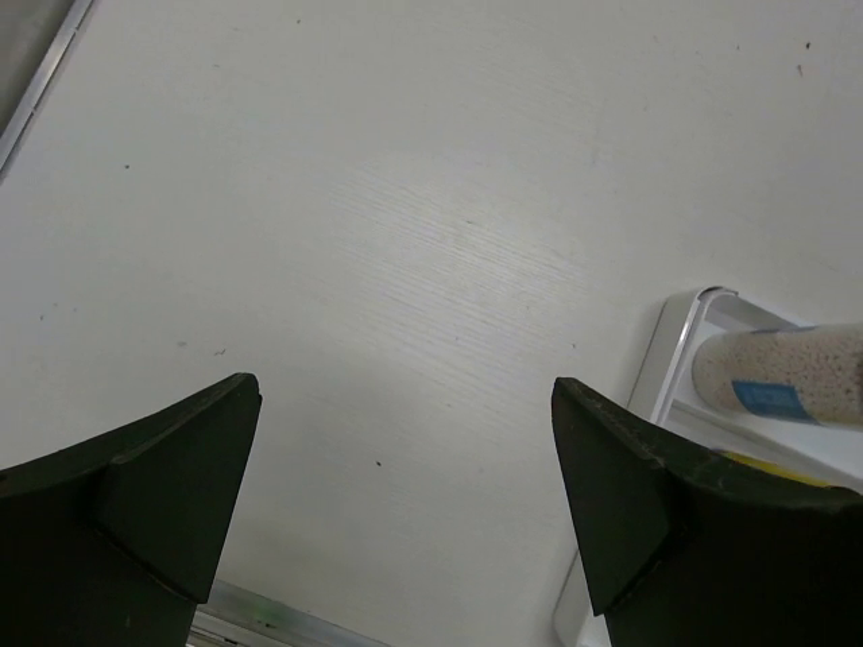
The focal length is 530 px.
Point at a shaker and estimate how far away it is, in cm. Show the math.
Location: (796, 379)
Endpoints: (776, 330), (776, 419)
Size in the image = 419 − 330 = 89 px
Real size ≈ 5.4 cm
Depth = focal length × real size ÷ size in the image = 530 × 5.4 ÷ 89 = 32.2 cm
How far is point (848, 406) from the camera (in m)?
0.264
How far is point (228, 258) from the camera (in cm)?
36.7
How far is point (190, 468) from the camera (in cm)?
10.8
